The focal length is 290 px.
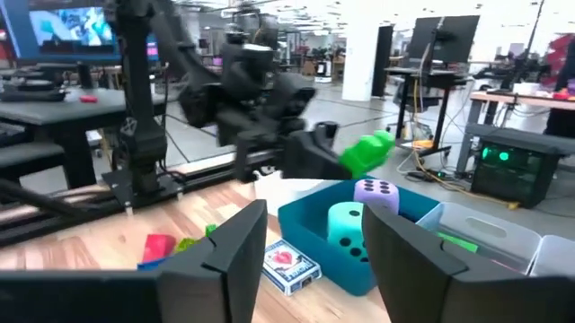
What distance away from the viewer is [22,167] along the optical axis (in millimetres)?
710

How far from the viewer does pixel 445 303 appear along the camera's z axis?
60mm

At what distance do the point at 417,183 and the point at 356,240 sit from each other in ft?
8.650

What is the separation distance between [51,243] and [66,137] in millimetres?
413

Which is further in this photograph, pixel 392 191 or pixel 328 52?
pixel 328 52

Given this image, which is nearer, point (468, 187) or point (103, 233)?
point (103, 233)

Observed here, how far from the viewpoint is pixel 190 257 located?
64 millimetres

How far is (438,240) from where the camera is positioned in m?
0.074

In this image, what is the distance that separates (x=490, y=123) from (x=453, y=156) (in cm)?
61.5

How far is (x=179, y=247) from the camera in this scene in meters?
0.466

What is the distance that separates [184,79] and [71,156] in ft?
1.974

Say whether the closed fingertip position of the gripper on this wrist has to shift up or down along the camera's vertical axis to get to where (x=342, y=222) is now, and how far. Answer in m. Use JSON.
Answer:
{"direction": "down", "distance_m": 0.071}

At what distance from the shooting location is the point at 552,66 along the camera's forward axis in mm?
2959

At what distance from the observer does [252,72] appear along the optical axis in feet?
1.193

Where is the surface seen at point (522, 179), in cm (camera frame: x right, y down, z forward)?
(194.5, 14.8, 241.1)

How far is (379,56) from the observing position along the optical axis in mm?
5649

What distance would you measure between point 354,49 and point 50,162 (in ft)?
18.291

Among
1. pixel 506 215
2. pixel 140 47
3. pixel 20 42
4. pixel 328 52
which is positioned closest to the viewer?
pixel 140 47

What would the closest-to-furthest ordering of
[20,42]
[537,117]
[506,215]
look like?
[20,42] < [506,215] < [537,117]

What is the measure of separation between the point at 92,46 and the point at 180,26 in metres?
0.795

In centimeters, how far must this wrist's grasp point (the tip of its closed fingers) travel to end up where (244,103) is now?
30.6

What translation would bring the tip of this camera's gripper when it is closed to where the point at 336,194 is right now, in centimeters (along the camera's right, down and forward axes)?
(8.8, 4.7, 48.9)

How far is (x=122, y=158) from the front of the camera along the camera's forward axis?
59.8 centimetres

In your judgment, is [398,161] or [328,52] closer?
[398,161]

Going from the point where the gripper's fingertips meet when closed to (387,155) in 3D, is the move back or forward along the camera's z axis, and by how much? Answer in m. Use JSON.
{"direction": "forward", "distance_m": 0.205}

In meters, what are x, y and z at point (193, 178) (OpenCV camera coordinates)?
(-0.232, 0.042, 0.724)

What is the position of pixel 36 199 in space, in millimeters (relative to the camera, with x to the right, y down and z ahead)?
(-425, 64, 492)
